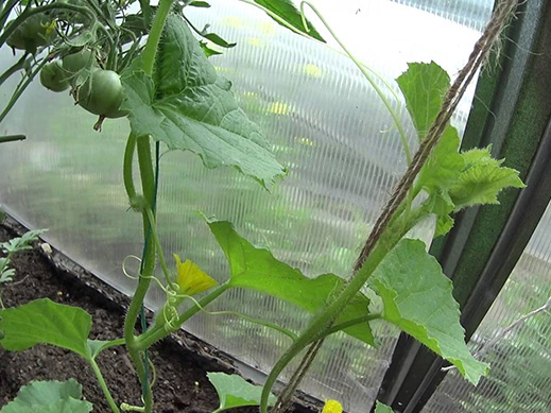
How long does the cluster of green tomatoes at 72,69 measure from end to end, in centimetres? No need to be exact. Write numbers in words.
Twelve centimetres
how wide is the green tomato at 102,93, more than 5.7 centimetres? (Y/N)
N
